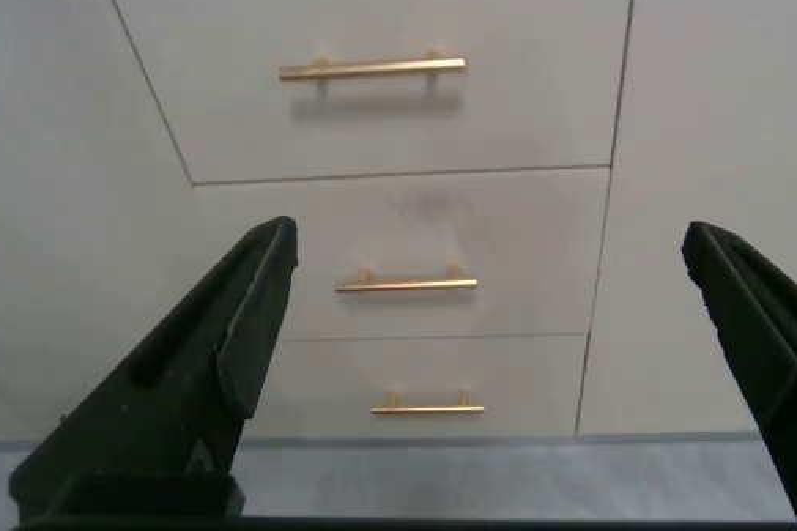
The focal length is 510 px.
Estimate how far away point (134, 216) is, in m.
0.505
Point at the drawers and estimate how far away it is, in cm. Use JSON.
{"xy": [396, 129], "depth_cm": 43.3}
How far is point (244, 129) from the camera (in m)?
0.439
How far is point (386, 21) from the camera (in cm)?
37.6
